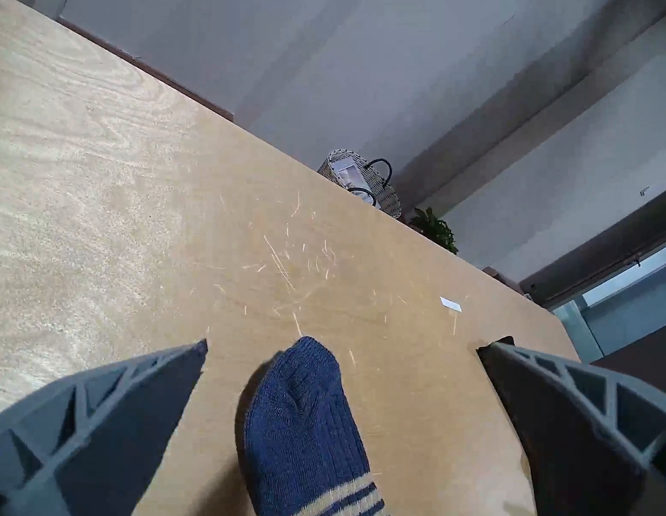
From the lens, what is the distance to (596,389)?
77 millimetres

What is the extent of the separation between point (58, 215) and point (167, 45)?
5.398ft

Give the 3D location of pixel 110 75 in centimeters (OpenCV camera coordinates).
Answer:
(-15.9, -12.8, 27.8)

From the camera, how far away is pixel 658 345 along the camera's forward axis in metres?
3.340

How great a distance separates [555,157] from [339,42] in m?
1.461

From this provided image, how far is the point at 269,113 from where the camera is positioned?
1.681 meters

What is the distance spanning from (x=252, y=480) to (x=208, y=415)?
38mm

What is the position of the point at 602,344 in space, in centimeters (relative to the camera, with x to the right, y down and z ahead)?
(348.0, 115.0, 503.6)

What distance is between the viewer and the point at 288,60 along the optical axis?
1.616 m

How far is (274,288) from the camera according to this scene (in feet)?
0.940

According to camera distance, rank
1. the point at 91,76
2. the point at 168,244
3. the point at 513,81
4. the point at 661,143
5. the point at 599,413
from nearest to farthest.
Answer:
the point at 599,413 → the point at 168,244 → the point at 91,76 → the point at 513,81 → the point at 661,143

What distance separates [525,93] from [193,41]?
5.438 feet

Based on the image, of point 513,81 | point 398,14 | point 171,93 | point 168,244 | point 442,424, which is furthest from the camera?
point 513,81

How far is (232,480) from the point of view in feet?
0.639

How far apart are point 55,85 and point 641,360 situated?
4456 mm

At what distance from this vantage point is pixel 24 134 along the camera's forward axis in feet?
0.678

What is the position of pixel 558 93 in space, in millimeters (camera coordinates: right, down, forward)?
(1232, -897, 2096)

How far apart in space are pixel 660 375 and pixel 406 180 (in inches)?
117.35

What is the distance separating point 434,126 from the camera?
2.138 meters

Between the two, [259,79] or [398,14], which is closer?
[398,14]

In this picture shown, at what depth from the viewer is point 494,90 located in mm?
2019

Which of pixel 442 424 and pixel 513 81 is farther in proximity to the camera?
pixel 513 81

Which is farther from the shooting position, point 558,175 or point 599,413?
point 558,175
